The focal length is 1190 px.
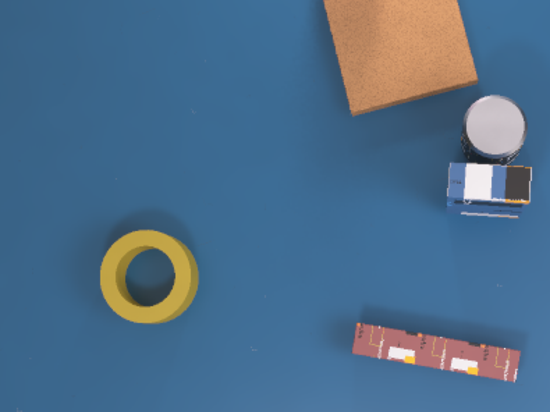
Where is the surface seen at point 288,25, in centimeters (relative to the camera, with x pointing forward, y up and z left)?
(153.4, 23.2, -1.8)

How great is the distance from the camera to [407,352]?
1.426m

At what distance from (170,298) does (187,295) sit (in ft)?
0.068

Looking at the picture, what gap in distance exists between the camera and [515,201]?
129.5 cm

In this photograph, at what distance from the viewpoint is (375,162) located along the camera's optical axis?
1.500 meters

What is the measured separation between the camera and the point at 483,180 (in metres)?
1.302

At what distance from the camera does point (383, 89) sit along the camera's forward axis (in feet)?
4.865

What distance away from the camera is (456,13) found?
1.481 m

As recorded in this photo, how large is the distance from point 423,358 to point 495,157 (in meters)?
0.254

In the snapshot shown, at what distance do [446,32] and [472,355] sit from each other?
39.9cm

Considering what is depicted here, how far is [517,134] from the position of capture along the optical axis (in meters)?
1.371

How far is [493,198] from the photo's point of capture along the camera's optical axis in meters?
1.298

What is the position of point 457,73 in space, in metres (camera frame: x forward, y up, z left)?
(1.473, 0.164, -0.225)

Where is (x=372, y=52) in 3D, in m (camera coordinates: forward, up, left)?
(1.490, 0.192, -0.122)

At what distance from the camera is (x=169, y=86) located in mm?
1547

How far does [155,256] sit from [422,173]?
0.356 meters
